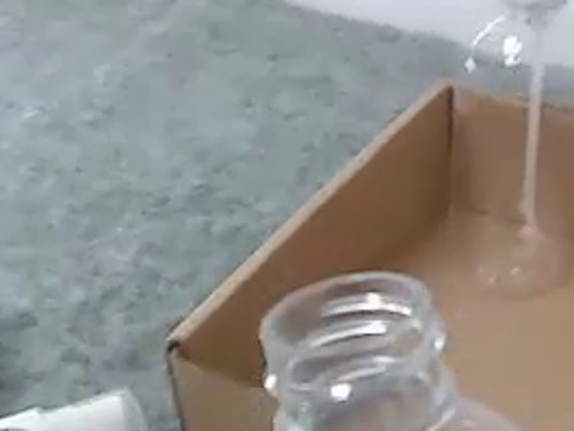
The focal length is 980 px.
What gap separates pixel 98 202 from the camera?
38.5cm

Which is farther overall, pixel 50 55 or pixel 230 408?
pixel 50 55

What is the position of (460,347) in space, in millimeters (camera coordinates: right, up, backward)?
(55, -42, -305)

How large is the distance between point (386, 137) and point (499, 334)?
2.86 inches

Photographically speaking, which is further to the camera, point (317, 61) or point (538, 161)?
point (317, 61)

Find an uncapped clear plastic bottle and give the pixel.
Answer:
[362,336]

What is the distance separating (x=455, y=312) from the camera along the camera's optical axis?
12.48 inches

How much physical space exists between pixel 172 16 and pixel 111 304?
204mm

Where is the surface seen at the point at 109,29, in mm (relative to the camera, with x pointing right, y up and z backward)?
(-84, 89, -493)

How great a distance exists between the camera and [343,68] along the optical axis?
1.470 ft

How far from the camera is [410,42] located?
0.467 meters

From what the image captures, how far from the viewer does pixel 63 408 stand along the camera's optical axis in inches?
12.03

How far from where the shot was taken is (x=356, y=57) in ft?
1.499

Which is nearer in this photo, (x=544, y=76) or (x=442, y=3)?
(x=544, y=76)

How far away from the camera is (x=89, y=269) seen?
355mm

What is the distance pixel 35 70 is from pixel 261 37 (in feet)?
0.334

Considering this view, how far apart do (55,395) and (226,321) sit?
7.9 cm

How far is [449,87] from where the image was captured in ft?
1.066
